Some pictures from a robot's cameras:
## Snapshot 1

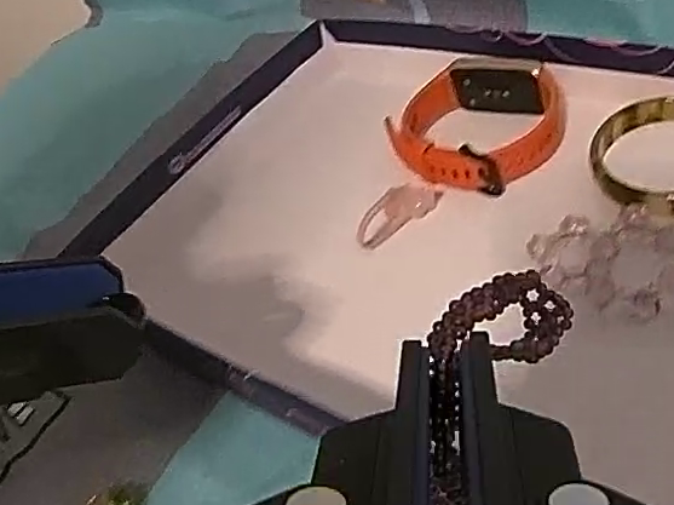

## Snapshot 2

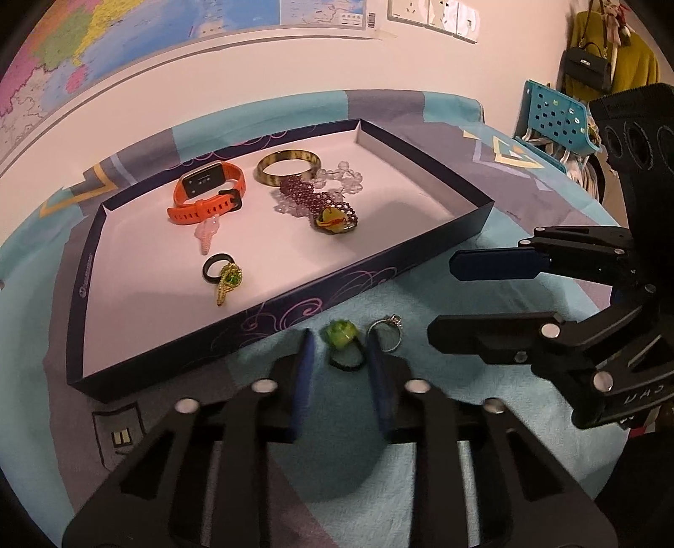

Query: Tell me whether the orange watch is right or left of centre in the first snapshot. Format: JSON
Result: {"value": "right"}
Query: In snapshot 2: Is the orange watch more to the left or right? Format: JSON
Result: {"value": "left"}
